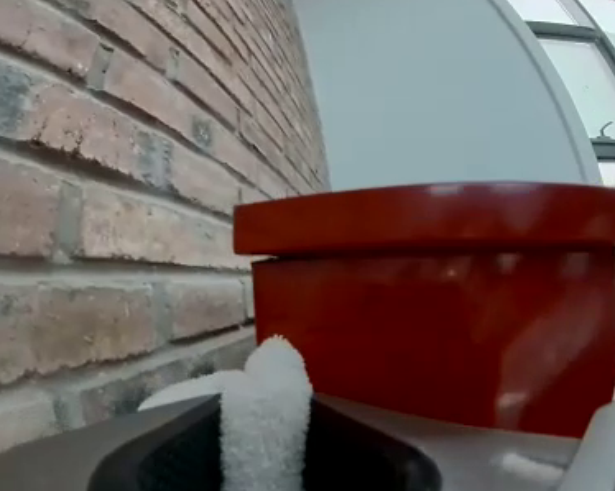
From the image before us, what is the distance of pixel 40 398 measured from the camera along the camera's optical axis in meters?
0.065

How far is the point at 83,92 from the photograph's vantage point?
0.358ft

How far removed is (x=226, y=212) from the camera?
10.24 inches

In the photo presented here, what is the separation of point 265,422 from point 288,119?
0.610m

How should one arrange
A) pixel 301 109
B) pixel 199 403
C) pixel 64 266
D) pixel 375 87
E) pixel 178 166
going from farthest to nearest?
pixel 375 87 → pixel 301 109 → pixel 178 166 → pixel 64 266 → pixel 199 403

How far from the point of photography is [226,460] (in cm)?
7.1

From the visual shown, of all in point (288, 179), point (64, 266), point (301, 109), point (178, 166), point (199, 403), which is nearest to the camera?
point (199, 403)

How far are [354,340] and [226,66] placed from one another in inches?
14.94

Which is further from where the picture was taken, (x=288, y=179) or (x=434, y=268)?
(x=288, y=179)

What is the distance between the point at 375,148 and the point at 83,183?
1077mm

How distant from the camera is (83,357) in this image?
9.4 centimetres

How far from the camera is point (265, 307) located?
0.115 meters

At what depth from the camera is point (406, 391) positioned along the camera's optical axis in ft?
0.314

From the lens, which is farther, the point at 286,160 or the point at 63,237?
the point at 286,160

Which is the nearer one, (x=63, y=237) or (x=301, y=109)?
(x=63, y=237)

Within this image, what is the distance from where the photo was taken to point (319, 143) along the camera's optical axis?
36.94 inches

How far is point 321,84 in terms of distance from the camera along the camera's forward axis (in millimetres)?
1115

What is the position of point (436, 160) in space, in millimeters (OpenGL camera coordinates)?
(529, 349, -981)

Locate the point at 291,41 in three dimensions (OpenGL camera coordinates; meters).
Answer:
(-0.026, 0.769, -0.816)

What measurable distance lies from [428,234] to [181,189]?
189 mm

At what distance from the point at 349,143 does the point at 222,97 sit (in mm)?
854

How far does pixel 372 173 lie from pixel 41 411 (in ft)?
3.607

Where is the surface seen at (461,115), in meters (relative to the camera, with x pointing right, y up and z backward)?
(0.686, 0.570, -0.998)
